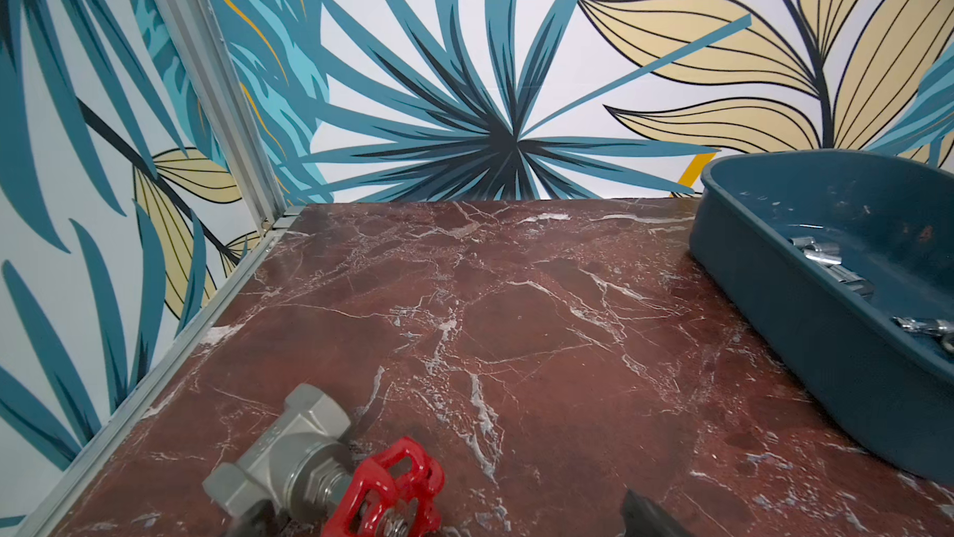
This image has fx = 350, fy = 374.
**Question:** So if I just push forward from here, do I pass within 5 cm of the valve @ (x=296, y=469)? Answer yes or no.
**Answer:** No.

**Question:** Measured only along the gripper's pointing direction, how far away from the fingertips is the valve @ (x=296, y=469), in centimeters?
**Answer:** 4.8 cm.

